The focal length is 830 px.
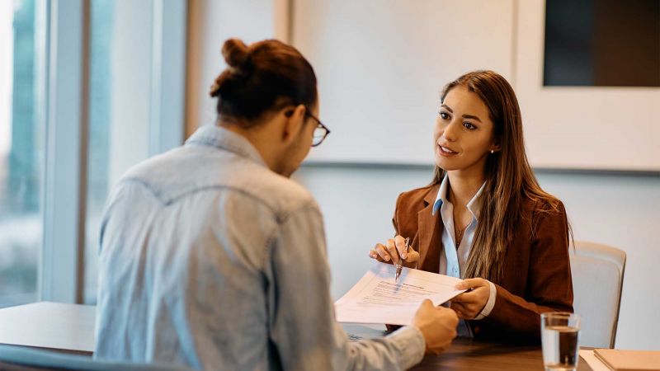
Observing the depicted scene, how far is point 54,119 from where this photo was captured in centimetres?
335

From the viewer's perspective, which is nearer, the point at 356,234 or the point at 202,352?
the point at 202,352

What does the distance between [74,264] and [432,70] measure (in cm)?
175

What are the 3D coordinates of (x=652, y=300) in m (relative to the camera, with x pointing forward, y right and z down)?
(3.49, 1.36, 0.49)

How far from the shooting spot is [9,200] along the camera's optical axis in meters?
3.36

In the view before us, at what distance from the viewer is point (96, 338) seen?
1.40 meters

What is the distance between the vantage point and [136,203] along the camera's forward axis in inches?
53.2

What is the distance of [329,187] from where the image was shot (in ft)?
12.8

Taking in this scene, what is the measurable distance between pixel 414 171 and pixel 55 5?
1.70 m

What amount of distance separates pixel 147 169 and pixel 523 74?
2.48 meters

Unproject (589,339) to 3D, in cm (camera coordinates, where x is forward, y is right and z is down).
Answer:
(241, 76, 45)

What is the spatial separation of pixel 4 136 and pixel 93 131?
0.43 meters

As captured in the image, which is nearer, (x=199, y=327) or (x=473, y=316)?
(x=199, y=327)

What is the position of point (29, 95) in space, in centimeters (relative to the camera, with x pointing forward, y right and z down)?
(340, -124, -37)

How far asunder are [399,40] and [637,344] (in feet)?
5.45

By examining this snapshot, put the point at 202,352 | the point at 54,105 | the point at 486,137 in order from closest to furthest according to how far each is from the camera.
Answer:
the point at 202,352
the point at 486,137
the point at 54,105

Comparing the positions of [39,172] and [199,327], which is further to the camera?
[39,172]

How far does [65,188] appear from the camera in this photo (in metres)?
3.39

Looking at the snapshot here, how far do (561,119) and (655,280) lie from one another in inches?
31.0

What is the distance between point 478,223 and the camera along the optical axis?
89.1 inches

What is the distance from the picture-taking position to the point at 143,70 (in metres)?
4.01

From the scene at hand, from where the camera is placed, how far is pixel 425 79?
12.0 feet

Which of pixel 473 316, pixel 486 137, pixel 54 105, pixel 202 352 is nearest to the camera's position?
pixel 202 352
